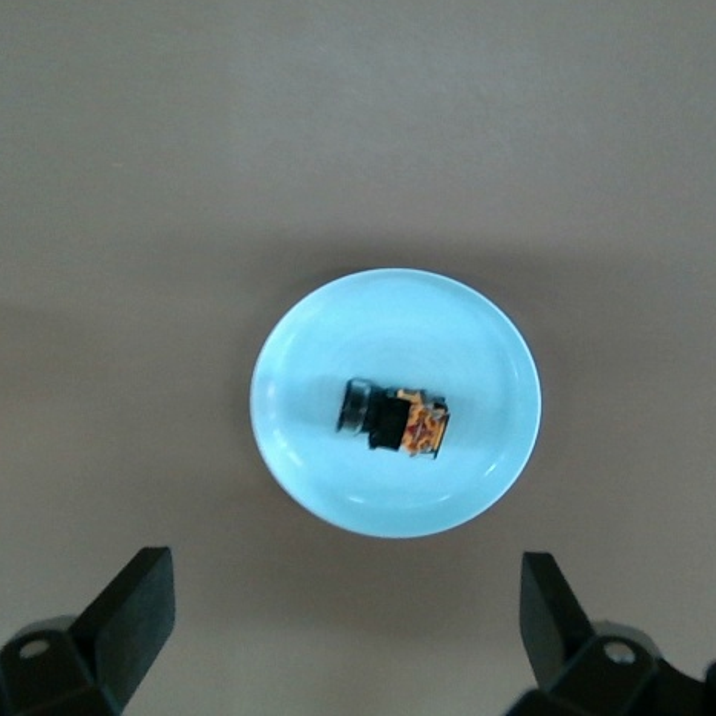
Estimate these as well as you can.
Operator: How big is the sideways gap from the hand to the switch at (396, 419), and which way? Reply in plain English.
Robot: 1.6 cm right, approximately.
